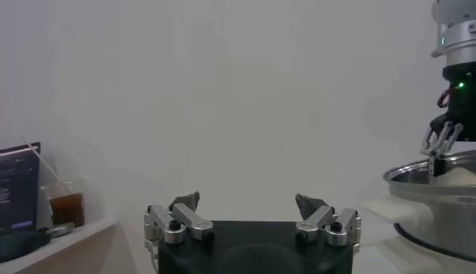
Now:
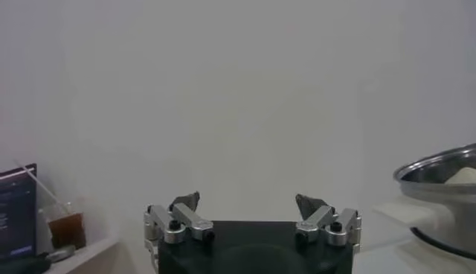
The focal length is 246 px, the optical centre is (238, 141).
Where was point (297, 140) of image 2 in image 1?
[295, 137]
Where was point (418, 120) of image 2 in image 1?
[414, 127]
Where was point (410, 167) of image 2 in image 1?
[399, 170]
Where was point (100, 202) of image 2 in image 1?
[100, 184]
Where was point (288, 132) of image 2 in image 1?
[287, 129]
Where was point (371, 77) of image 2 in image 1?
[372, 81]
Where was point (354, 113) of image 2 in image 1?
[352, 115]
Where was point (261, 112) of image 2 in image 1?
[262, 108]
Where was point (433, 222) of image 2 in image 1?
[414, 219]
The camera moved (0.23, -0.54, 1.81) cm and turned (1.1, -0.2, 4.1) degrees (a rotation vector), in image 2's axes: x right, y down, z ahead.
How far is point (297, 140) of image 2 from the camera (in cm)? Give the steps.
In image 1: (295, 137)
Lens distortion: small
Without the rotation = (295, 137) rotated by (-1.1, 0.2, -4.1) degrees = (296, 138)
Shift in y = 138 - 140 = -2 px, too small to triangulate
Depth ≈ 61.0 cm
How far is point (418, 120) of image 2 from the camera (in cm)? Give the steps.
In image 1: (414, 127)
Lens distortion: small
Without the rotation = (414, 127) rotated by (-1.1, 0.2, -4.1) degrees = (414, 119)
Shift in x = 414 - 418 = -4 px, too small to triangulate
Depth ≈ 60.7 cm
